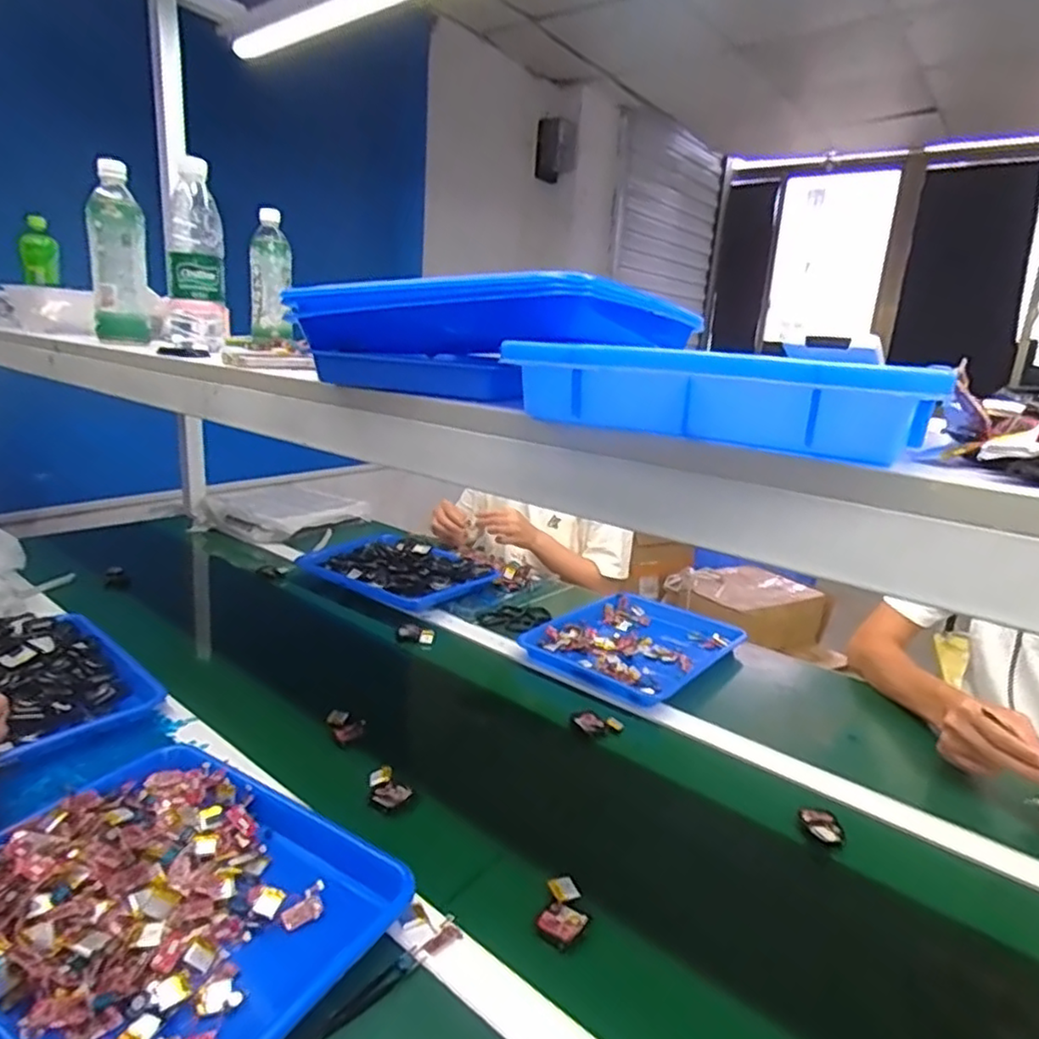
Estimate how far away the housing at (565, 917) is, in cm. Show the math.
Edges: (562, 875), (562, 950)
Real span ≈ 6.2 cm
Span in pixels = 950 - 875 = 75 px
Focal length ≈ 670 px
Distance from the camera = focal length · real span / span in pixels = 670 · 6.2 / 75 = 55.4 cm
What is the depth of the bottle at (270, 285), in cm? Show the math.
Edges: (269, 207), (271, 347)
Real span ≈ 22.9 cm
Span in pixels = √((271 - 269)² + (347 - 207)²) = 140 px
Distance from the camera = focal length · real span / span in pixels = 670 · 22.9 / 140 = 109.6 cm
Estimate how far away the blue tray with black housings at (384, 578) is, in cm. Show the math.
Edges: (296, 562), (497, 574)
Real span ≈ 38.9 cm
Span in pixels = √((497 - 296)² + (574 - 562)²) = 201 px
Distance from the camera = focal length · real span / span in pixels = 670 · 38.9 / 201 = 129.7 cm
